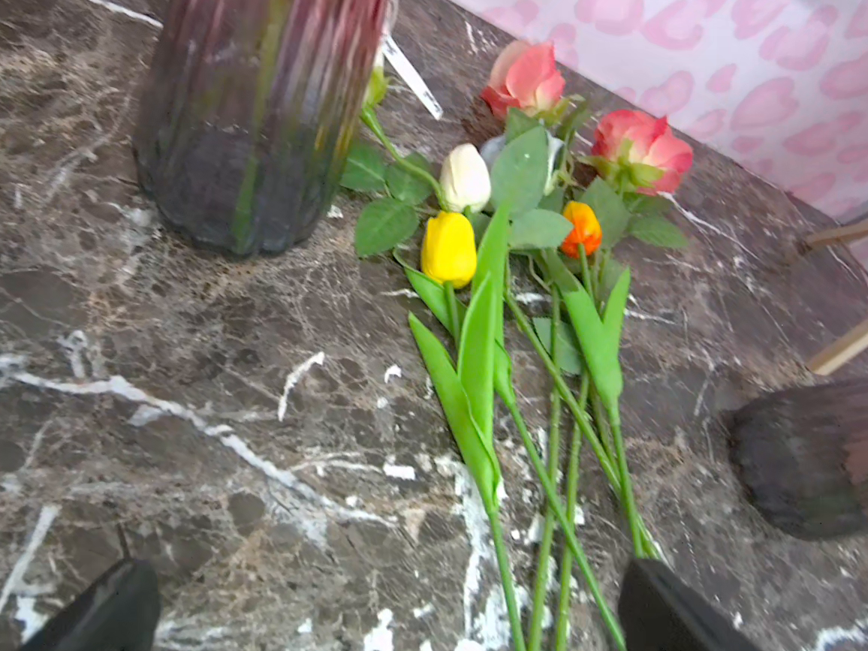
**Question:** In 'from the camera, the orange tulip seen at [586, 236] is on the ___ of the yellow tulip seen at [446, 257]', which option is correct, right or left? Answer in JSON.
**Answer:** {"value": "right"}

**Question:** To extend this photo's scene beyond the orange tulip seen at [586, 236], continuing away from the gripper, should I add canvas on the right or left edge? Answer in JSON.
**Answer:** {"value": "right"}

